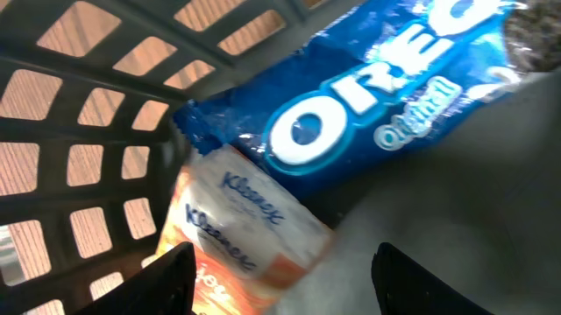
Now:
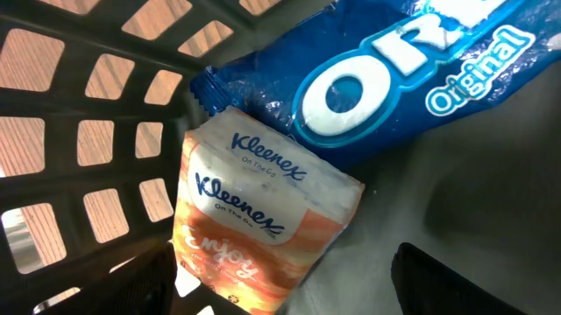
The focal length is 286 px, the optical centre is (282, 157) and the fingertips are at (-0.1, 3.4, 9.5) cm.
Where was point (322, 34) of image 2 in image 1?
[288, 75]
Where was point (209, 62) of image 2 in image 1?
[192, 94]
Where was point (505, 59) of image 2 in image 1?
[439, 104]
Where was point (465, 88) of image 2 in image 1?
[409, 127]
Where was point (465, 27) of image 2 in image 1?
[407, 75]
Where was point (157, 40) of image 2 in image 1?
[145, 76]
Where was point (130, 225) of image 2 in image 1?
[113, 242]
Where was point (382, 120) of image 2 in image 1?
[339, 152]
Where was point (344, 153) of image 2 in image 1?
[307, 181]
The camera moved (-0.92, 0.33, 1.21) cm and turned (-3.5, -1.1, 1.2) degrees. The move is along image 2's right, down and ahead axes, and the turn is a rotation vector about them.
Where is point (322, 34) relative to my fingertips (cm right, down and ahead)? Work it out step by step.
Same point in image 1: (288, 75)
Lens distortion: small
Without the rotation = (288, 75) rotated by (3.5, 1.1, -1.2) degrees = (292, 56)
Disparity in x = 292 - 322 = -30 px
Pixels from centre = 292 - 282 = 10 px
Depth = (focal length × move right - pixels from centre × move ahead) / disparity = (286 × (-0.92) - 10 × 1.21) / (-30) = (-263.12 - 12.1) / (-30) = -275.22 / (-30) = 9.2 cm
Right of the camera = (x - centre x) × depth / focal length = (322 - 282) × 9.2 / 286 = 1.3 cm
Down from the camera = (y - centre y) × depth / focal length = (34 - 157) × 9.2 / 286 = -4.0 cm
Offset = (right, down, depth) - fingertips = (1.3, -4.0, 9.2) - (-0.1, 3.4, 9.5) = (1.4, -7.4, -0.3) cm
Between the fingers? no
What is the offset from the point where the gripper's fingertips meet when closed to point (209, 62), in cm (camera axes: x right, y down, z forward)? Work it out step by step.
Same point in image 1: (192, 94)
Lens distortion: small
Without the rotation = (192, 94) rotated by (3.5, 1.1, -1.2) degrees = (195, 78)
Disparity in y = 78 - 62 = 16 px
Pixels from centre = 78 - 157 = -79 px
Depth = (focal length × move down - pixels from centre × move ahead) / disparity = (286 × 0.33 - (-79) × 1.21) / 16 = (94.38 - (-95.59)) / 16 = 189.97 / 16 = 11.9 cm
Right of the camera = (x - centre x) × depth / focal length = (209 - 282) × 11.9 / 286 = -3.0 cm
Down from the camera = (y - centre y) × depth / focal length = (62 - 157) × 11.9 / 286 = -4.0 cm
Offset = (right, down, depth) - fingertips = (-3.0, -4.0, 11.9) - (-0.1, 3.4, 9.5) = (-2.9, -7.4, 2.4) cm
Between the fingers? no
